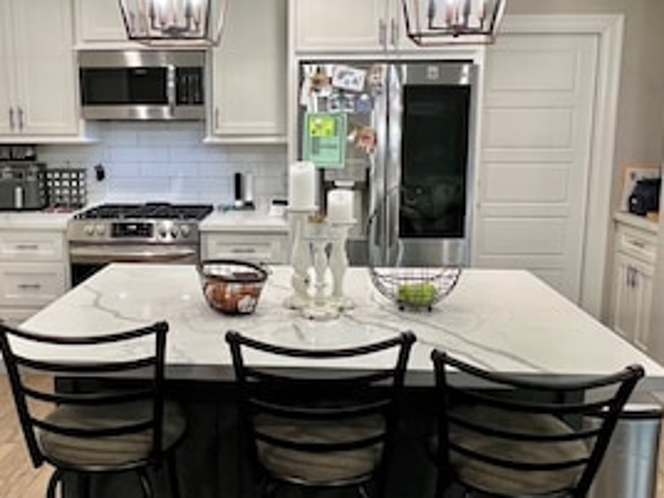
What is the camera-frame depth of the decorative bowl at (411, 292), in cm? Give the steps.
Edge pixels: (370, 274), (462, 274)
Physical size across the view ≈ 29.4 cm
Size in pixels = 462 − 370 = 92 px
Focal length ≈ 660 px
Distance from the camera = focal length × physical size / size in pixels = 660 × 29.4 / 92 = 210.9 cm
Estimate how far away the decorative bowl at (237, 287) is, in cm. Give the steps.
Edge pixels: (198, 274), (268, 274)
Physical size across the view ≈ 21.0 cm
Size in pixels = 268 − 198 = 70 px
Distance from the camera = focal length × physical size / size in pixels = 660 × 21.0 / 70 = 198.0 cm
